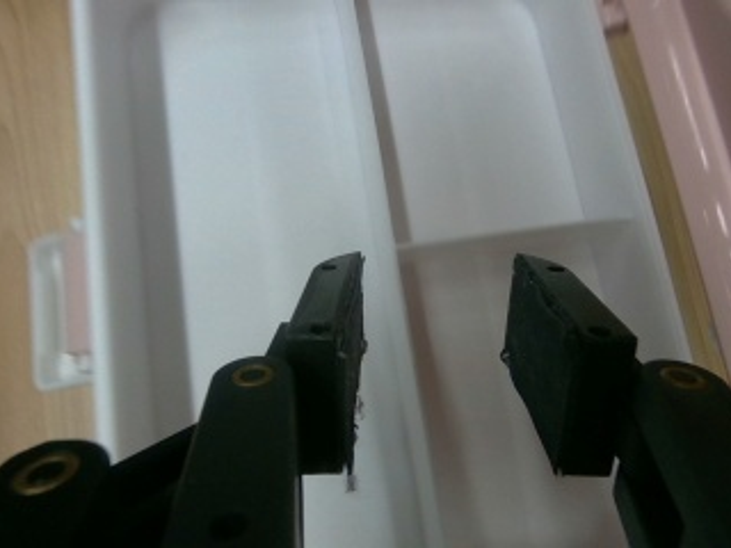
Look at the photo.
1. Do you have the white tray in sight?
yes
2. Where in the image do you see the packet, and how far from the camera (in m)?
not found
